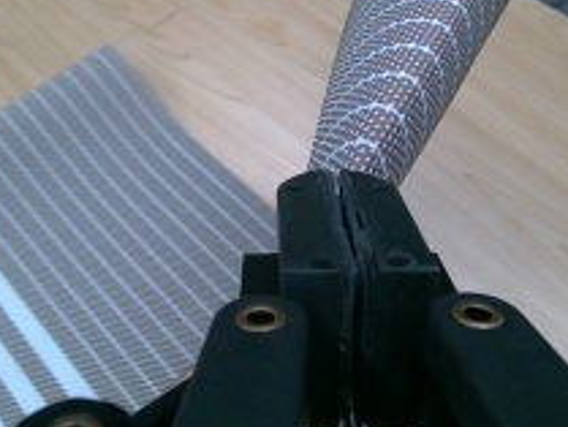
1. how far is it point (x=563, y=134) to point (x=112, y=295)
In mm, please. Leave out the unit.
326
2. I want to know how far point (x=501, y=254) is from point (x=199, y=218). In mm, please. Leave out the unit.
193
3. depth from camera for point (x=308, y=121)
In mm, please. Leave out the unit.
425
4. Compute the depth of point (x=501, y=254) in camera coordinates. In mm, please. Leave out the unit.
374
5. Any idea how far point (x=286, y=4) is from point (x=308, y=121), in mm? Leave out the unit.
124
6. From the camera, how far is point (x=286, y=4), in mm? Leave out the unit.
484
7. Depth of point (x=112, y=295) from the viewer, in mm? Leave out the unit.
363
